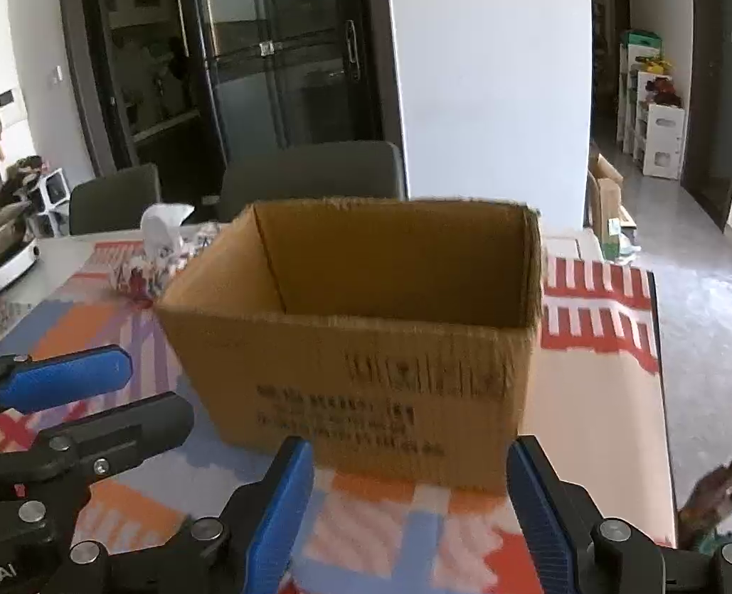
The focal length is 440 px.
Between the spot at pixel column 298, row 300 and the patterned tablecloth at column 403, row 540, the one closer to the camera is the patterned tablecloth at column 403, row 540.
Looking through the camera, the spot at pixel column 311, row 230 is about 0.355 m away.
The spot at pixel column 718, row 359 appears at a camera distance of 1.198 m.
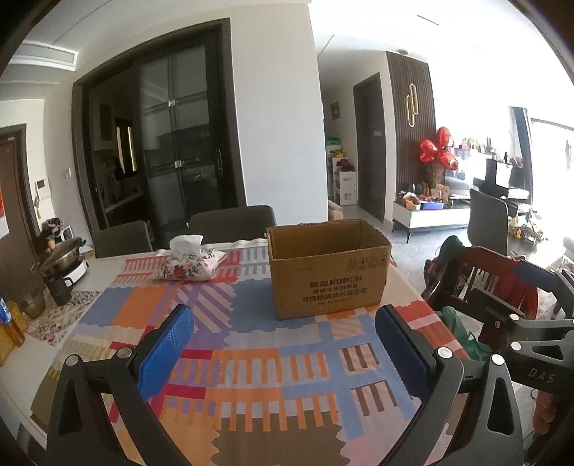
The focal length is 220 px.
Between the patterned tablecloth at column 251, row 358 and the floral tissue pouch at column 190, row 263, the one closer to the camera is the patterned tablecloth.
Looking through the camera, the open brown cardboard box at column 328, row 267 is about 0.380 m away.
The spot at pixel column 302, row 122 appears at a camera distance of 1.332 m.
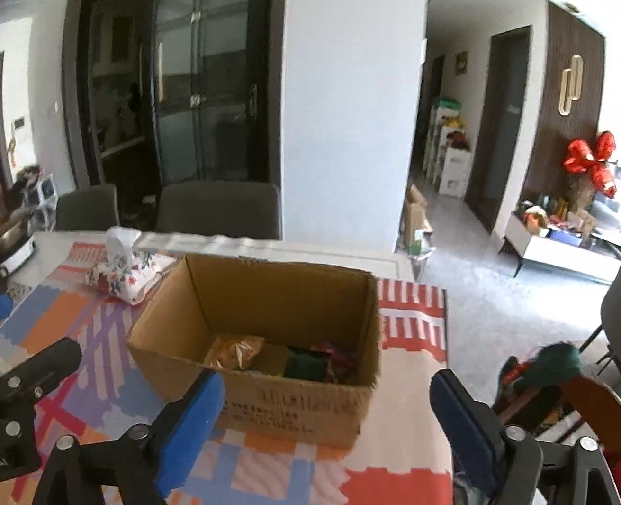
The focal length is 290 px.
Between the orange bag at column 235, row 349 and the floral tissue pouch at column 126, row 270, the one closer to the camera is the orange bag.
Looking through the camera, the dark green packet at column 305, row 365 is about 0.320 m away.
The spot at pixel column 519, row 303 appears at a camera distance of 1.556 m.
